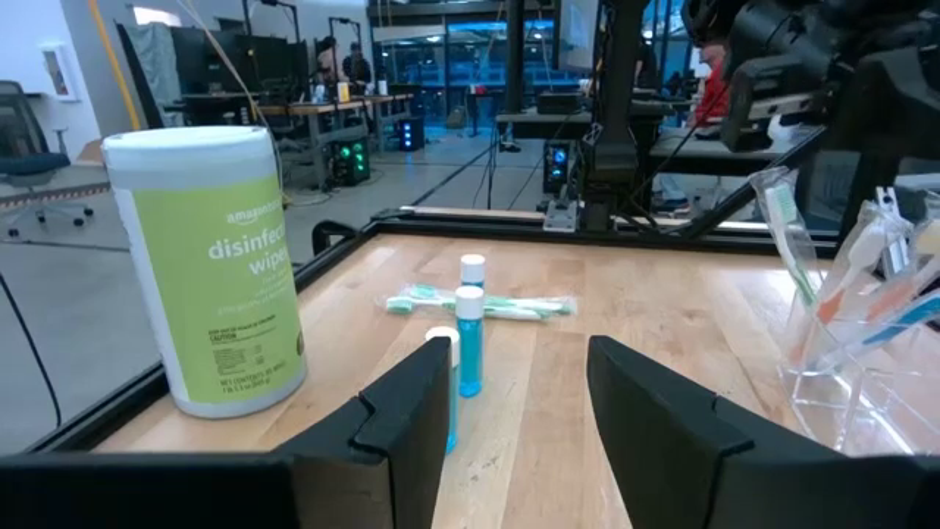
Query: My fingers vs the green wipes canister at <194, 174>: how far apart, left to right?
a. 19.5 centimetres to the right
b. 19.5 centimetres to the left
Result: b. 19.5 centimetres to the left
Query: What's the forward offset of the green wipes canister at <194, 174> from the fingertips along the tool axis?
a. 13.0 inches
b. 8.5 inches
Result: b. 8.5 inches
